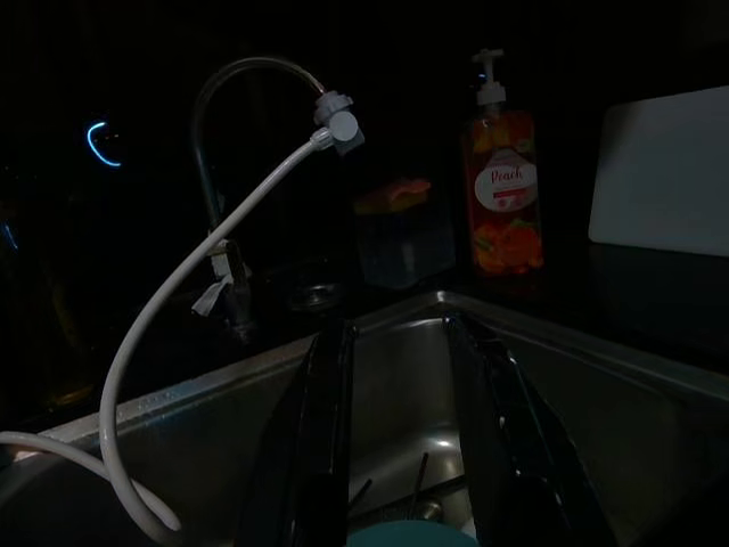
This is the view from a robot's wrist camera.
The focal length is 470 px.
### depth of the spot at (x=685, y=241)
56.8 cm

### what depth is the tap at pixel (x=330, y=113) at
45.0 cm

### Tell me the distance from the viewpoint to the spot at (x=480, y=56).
54.4 cm

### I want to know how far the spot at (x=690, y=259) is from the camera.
55.1 cm

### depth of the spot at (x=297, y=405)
7.7 cm

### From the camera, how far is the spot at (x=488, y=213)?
57.8 cm

